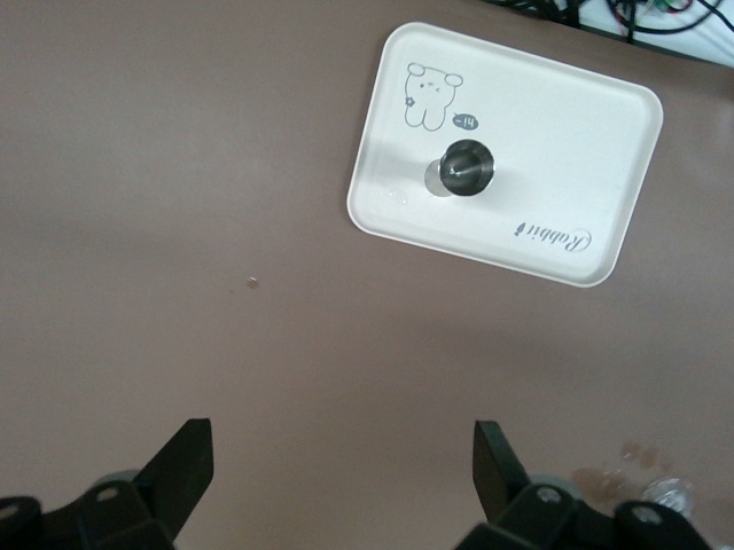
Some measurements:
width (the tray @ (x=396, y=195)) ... 31.3 centimeters.
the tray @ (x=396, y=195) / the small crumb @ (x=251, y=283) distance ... 18.9 centimeters.
